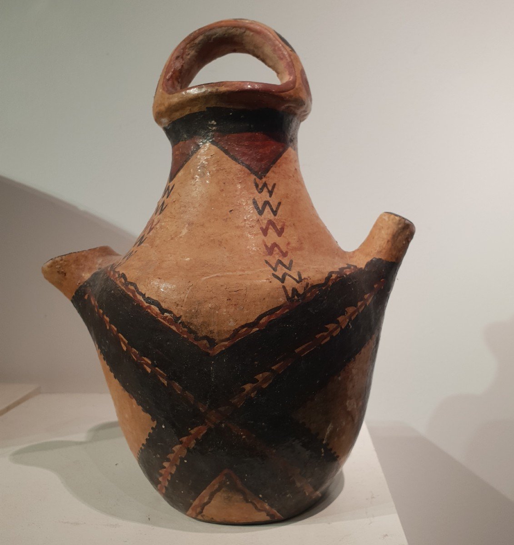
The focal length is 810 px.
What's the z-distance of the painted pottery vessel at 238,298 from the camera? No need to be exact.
The painted pottery vessel at 238,298 sits about 46 cm away.
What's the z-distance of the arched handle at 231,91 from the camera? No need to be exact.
The arched handle at 231,91 sits about 50 cm away.
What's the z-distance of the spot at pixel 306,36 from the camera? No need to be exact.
The spot at pixel 306,36 sits about 74 cm away.
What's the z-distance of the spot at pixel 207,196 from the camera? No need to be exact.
The spot at pixel 207,196 sits about 51 cm away.
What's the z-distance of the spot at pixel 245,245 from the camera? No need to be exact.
The spot at pixel 245,245 sits about 49 cm away.
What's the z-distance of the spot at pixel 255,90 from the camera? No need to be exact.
The spot at pixel 255,90 sits about 50 cm away.
